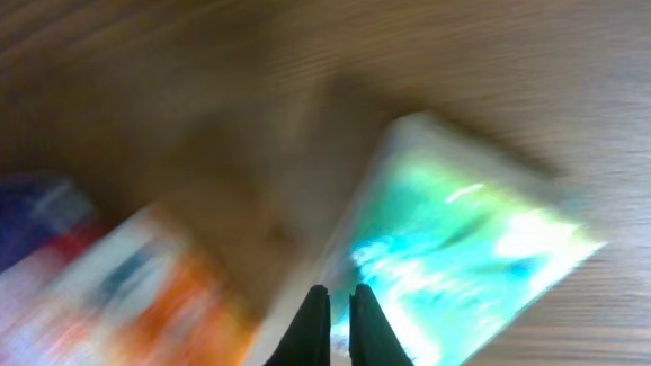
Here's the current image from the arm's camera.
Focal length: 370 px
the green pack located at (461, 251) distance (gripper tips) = 3.7cm
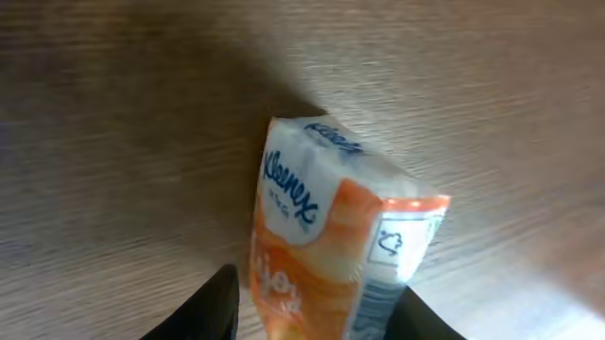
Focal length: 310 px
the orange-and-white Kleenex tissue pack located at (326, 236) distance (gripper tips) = 3.2cm
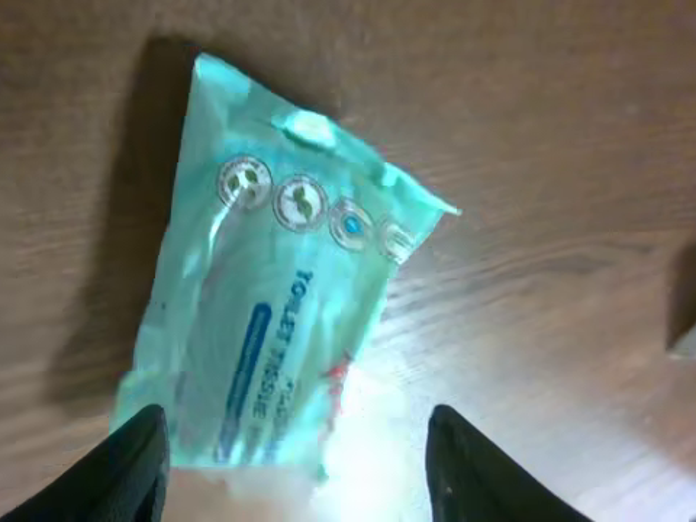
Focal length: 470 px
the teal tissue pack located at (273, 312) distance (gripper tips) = 3.6cm
